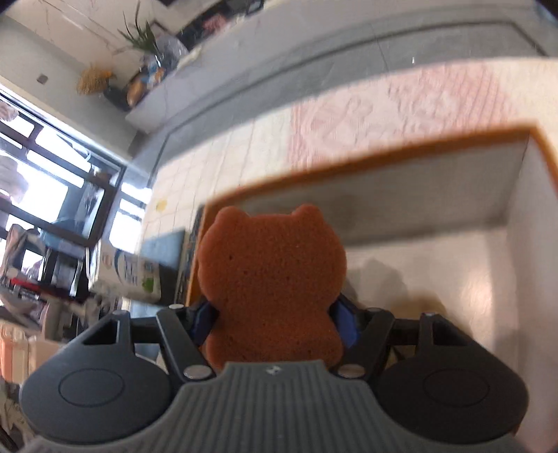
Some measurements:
nearest pick (pixel [387, 51], the brown bear-shaped sponge seen at [272, 289]) = brown bear-shaped sponge seen at [272, 289]
the brown bear-shaped sponge seen at [272, 289] → pixel [456, 205] length (meters) = 0.15
pixel [387, 51]–pixel [225, 51] distance (meters) = 0.97
camera range to pixel [293, 148] (meters) = 0.33
distance from pixel [389, 58] to pixel [293, 148] (meters) = 0.92
depth reading for pixel [389, 58] (meters) = 0.83
pixel [456, 205] depth value (meters) = 0.16
